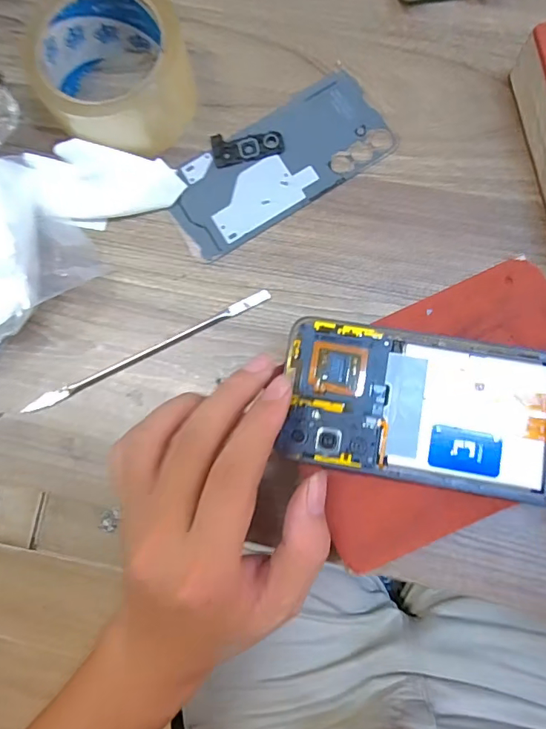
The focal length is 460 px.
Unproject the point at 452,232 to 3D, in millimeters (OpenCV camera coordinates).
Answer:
(116, -85, 298)

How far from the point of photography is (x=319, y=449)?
23.8 cm

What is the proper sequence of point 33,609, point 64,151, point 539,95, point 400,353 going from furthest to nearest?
point 33,609
point 64,151
point 539,95
point 400,353

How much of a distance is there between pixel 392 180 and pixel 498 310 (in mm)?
116

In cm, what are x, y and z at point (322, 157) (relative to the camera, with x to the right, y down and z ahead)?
(3.3, -13.8, 30.9)

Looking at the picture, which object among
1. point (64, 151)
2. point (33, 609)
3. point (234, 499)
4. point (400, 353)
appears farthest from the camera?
point (33, 609)

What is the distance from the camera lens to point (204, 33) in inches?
13.01

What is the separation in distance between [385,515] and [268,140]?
0.247 metres

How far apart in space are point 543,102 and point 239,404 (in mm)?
256

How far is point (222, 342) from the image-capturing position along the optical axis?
0.298 m

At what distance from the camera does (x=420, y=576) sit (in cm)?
26.8

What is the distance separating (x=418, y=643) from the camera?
404 millimetres

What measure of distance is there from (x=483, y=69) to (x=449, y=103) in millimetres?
33

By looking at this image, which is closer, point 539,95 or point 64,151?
point 539,95

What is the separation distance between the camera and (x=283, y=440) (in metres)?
0.242

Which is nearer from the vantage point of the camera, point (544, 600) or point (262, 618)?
point (262, 618)

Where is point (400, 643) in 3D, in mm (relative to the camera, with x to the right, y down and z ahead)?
(112, 243, 404)

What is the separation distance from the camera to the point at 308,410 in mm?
241

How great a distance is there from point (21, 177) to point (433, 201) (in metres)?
0.271

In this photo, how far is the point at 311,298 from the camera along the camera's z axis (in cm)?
29.7

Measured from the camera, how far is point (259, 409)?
21.4 centimetres

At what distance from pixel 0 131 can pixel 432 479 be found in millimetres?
366

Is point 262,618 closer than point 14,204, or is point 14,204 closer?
point 262,618
